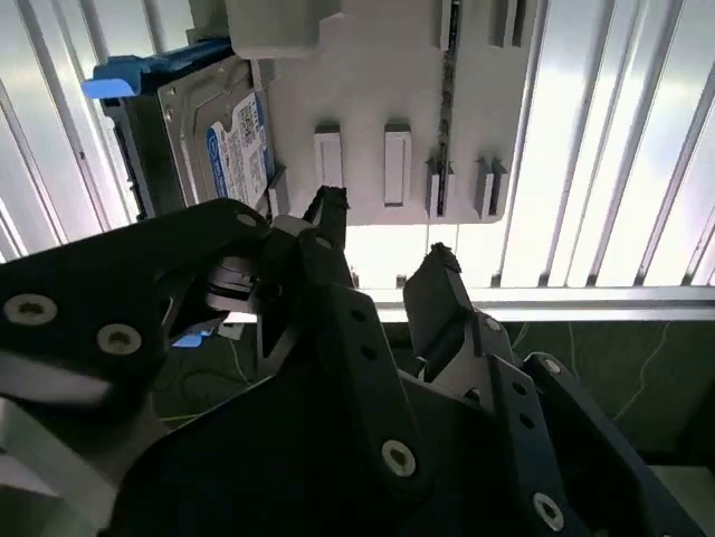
Given the spot at pixel <531, 298> and the disk near <213, 145>, return the one closer to the camera.
The disk near <213, 145>.
Which one is more in the foreground, the spot at pixel <684, 131> or the spot at pixel <636, 307>?
The spot at pixel <684, 131>.
Out of the spot at pixel <497, 225> and the spot at pixel <29, 383>, which one is the farther away?
The spot at pixel <497, 225>.
Calculate the distance from the disk near <213, 145> to the spot at pixel <684, 131>.
30.9 cm.
